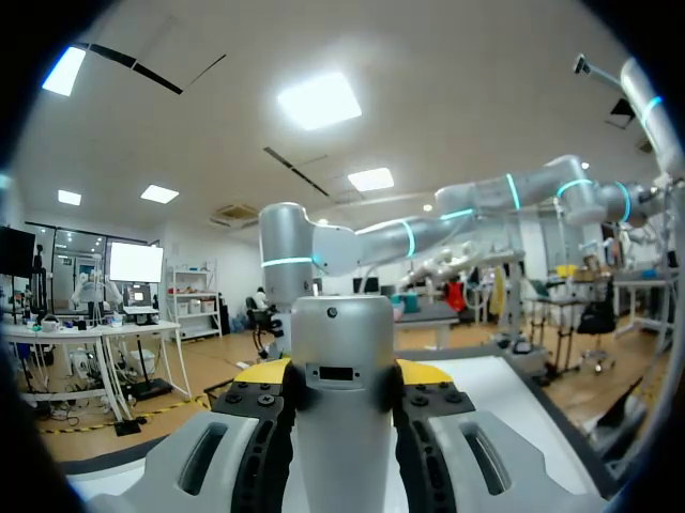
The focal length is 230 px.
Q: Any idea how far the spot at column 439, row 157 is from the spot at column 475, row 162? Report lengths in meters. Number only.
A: 0.63
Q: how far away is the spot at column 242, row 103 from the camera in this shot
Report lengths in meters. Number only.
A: 1.51
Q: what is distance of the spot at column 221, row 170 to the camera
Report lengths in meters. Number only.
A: 2.54
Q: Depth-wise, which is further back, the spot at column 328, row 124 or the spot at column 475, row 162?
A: spot at column 475, row 162
